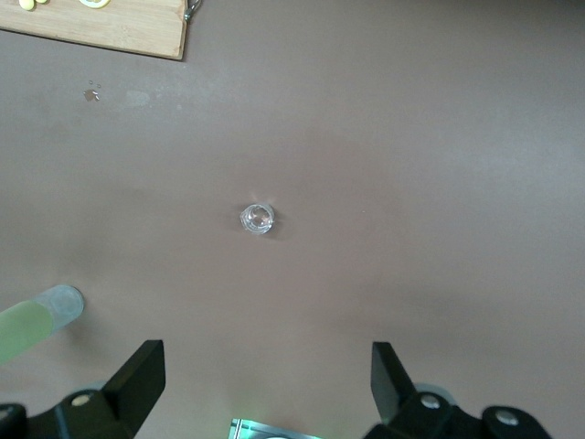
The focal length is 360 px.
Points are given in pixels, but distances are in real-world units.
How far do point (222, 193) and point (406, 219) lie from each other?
1.062 feet

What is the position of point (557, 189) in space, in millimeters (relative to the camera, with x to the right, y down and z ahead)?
(446, -54, 597)

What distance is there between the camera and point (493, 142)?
589 millimetres

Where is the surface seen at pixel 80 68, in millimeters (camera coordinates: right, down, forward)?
(-364, -260, 596)

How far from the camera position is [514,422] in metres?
0.09

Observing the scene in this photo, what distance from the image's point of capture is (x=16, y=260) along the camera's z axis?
656 millimetres

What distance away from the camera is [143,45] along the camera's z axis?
0.57m

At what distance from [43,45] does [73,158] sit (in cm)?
19.2

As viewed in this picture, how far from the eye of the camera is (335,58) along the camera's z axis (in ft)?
1.89

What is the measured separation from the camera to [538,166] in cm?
59.2

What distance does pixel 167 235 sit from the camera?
25.08 inches

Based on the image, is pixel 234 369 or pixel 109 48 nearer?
pixel 109 48

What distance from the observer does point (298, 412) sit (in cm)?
68.4

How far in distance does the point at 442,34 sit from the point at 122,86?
53.9cm

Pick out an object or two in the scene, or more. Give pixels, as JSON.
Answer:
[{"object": "glass", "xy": [257, 219]}]

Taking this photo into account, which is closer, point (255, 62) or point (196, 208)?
point (255, 62)

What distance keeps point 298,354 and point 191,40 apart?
583 millimetres
